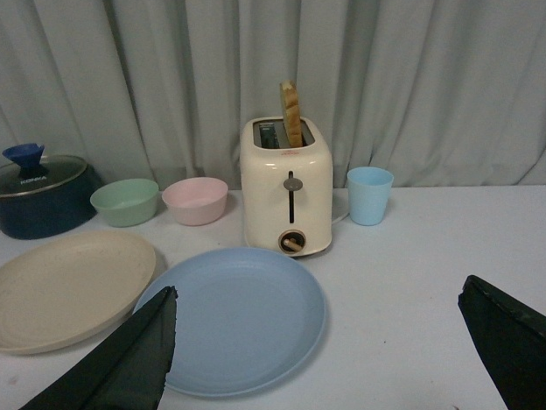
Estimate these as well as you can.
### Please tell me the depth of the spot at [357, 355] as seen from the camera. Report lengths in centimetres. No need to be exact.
38

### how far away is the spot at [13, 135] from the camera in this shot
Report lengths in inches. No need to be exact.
26

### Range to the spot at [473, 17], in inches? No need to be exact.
21

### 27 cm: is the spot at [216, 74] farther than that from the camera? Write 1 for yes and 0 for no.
1

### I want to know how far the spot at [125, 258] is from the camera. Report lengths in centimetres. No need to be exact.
53

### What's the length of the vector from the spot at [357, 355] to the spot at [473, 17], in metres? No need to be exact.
0.53

